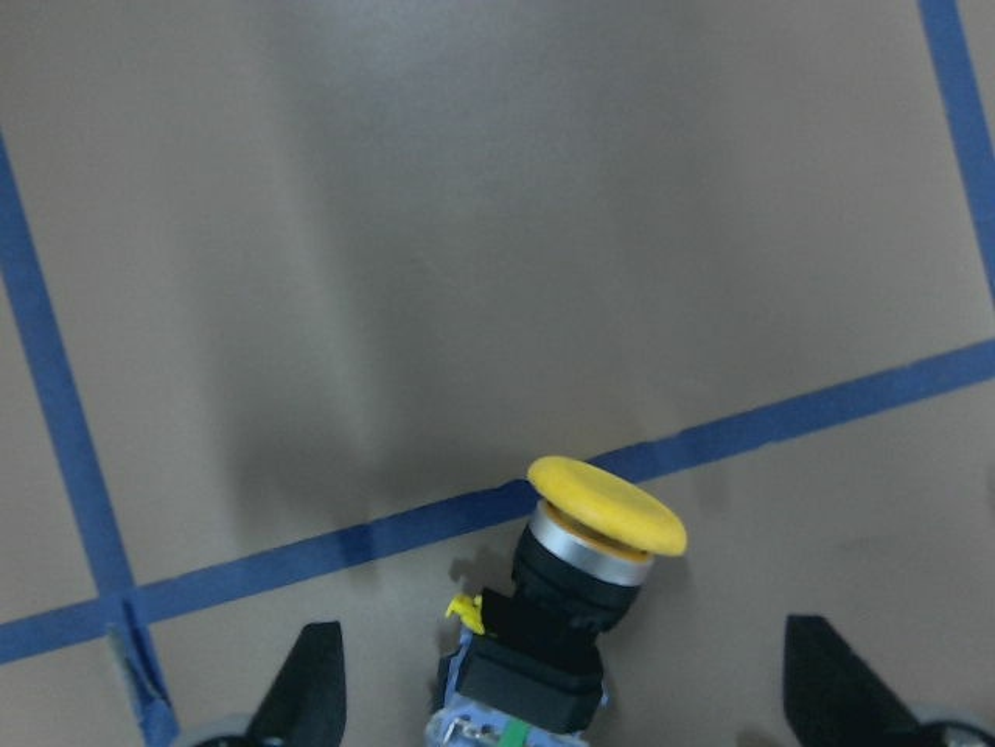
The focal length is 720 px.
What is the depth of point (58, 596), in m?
0.183
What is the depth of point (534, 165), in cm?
18.2
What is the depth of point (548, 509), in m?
0.161
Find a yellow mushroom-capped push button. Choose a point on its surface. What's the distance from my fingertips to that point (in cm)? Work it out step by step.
Where the fingertips would meet: at (557, 635), depth ≈ 16.0 cm
Yellow mushroom-capped push button: at (588, 494), depth ≈ 15.5 cm
Forward = object depth - fingertip depth = 15.5 - 16.0 = -0.5 cm
Right of the fingertips ≈ 0.6 cm
Down from the fingertips ≈ -3.2 cm
Straight-line distance = √(forward² + right² + down²) = √((-0.5)² + 0.6² + (-3.2)²) = 3.3 cm
